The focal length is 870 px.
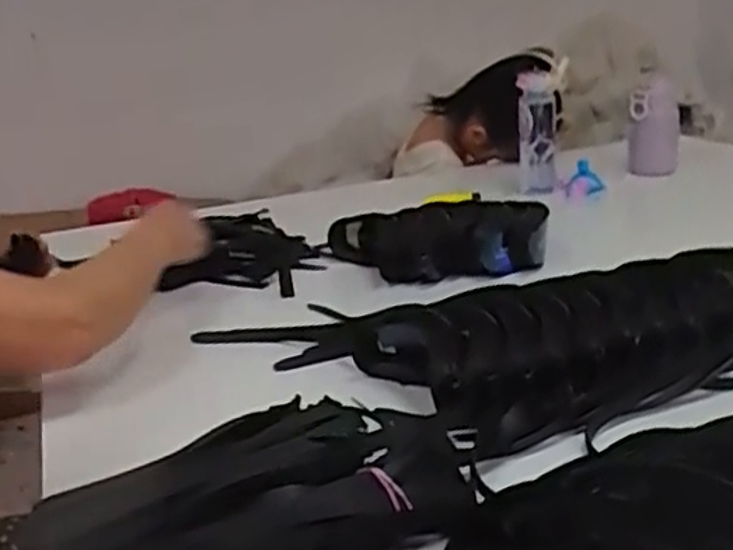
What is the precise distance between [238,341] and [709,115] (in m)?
1.901

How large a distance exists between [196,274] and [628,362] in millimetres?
606

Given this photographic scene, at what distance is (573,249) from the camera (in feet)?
3.223

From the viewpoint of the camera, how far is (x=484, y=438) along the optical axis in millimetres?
627

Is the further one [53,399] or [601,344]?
[53,399]

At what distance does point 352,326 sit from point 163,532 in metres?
0.362

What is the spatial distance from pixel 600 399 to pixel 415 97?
1.342 m

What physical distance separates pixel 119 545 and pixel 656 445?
34.3cm

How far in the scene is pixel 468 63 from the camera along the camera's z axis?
1.931 metres

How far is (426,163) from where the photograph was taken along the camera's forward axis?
1458mm

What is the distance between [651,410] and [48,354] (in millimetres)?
505

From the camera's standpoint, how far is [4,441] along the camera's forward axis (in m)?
2.373

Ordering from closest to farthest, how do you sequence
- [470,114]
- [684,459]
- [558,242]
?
[684,459] < [558,242] < [470,114]

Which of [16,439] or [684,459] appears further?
[16,439]

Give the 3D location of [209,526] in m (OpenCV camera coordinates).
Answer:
(-0.092, 0.147, 0.507)

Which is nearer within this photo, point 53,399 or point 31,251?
point 53,399

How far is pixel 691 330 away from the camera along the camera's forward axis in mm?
670

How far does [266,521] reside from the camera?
0.513 metres

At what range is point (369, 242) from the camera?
1066mm

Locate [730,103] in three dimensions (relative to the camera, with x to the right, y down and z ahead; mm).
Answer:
(999, -471, 2360)

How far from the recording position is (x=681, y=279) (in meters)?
0.706

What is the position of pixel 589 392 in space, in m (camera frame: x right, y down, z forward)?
(0.170, 0.089, 0.658)

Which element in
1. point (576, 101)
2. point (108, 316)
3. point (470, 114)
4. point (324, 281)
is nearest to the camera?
point (108, 316)
